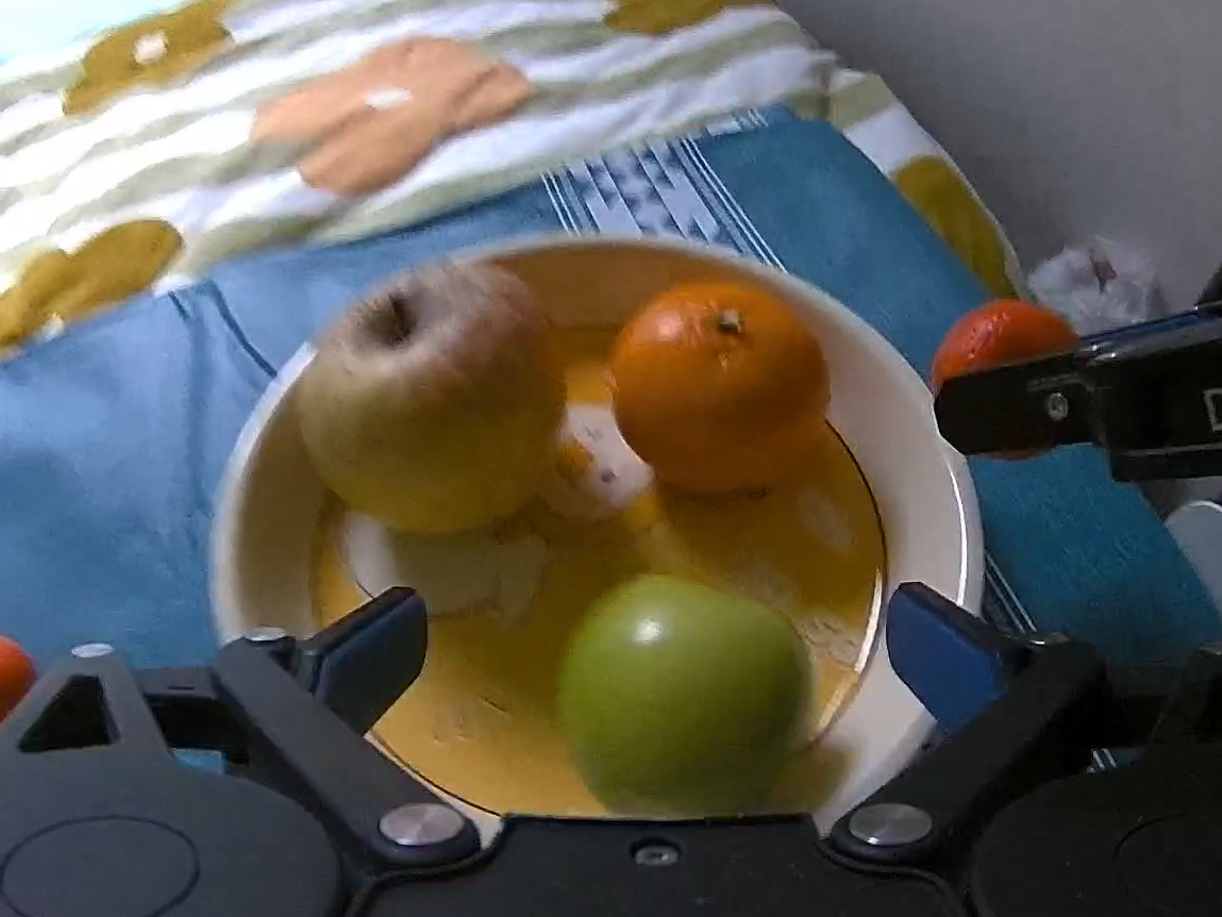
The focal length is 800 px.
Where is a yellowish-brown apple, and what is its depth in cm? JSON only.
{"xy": [432, 409], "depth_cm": 18.3}
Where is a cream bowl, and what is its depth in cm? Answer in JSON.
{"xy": [937, 488], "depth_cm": 20.9}
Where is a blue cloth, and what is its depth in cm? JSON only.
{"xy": [33, 467], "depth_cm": 23.3}
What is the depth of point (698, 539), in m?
0.224
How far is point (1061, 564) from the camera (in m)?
0.219
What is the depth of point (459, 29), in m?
0.836
